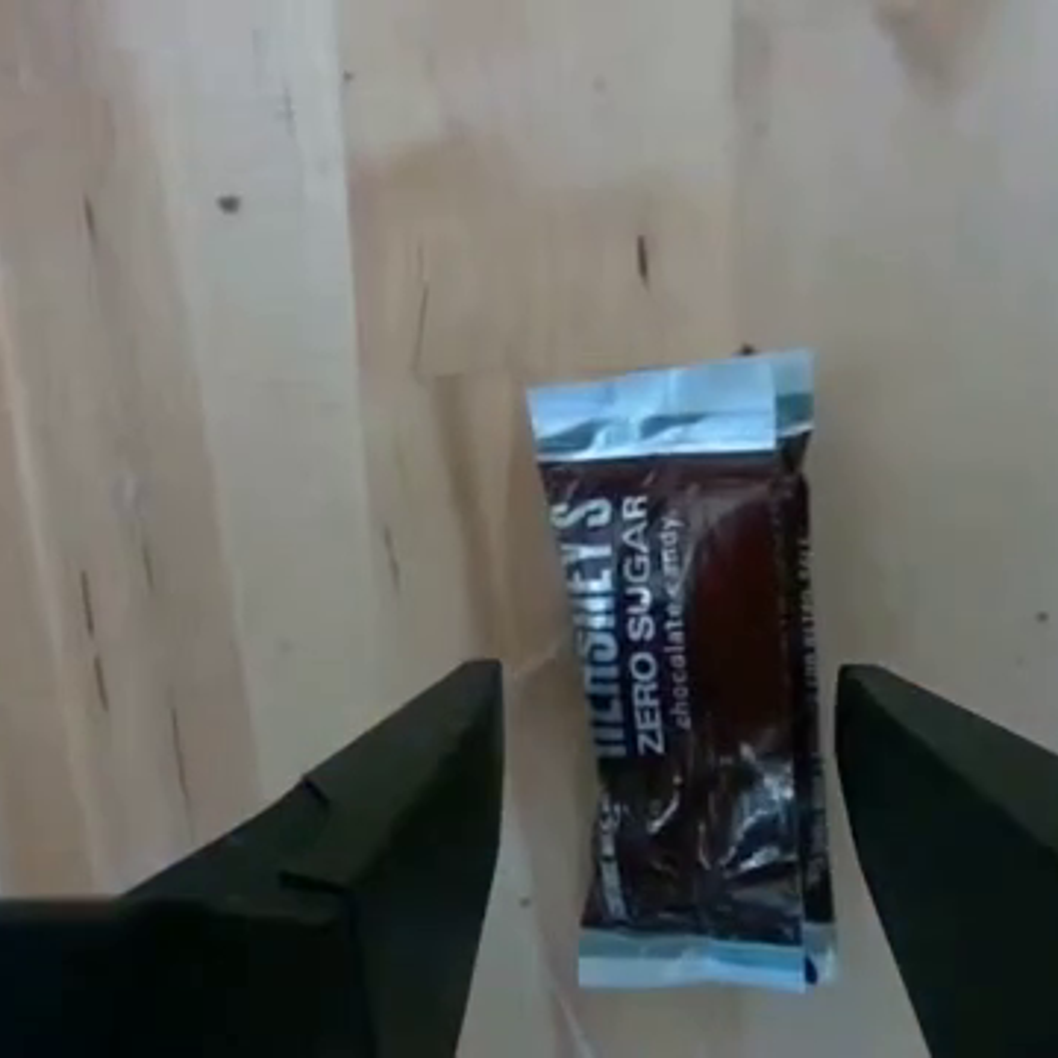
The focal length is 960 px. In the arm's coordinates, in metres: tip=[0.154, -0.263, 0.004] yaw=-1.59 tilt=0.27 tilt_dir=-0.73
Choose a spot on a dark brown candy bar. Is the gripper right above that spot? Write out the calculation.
Dark brown candy bar: at (689, 692)
Where the gripper would land: (675, 704)
Offset right in the image: about 0.000 m
Offset up in the image: about 0.003 m
Image right, in the arm's axes = (cos(yaw), sin(yaw)) = (cos(-1.59), sin(-1.59)) = (-0.019, -1.000)
Image up, in the arm's axes = (-sin(yaw), cos(yaw)) = (1.000, -0.019)
Move = offset right * image right + offset up * image up = 0.000 * (-0.019, -1.000) + 0.003 * (1.000, -0.019) = (0.003, 0.000) m
New position = tip + move = (0.154, -0.263) + (0.003, 0.000) = (0.157, -0.263) m
Length of the move = sqrt(0.003^2 + 0.000^2) = 0.003 m
Lined up (within 0.02 m)? 0.003 < 0.02, so yes
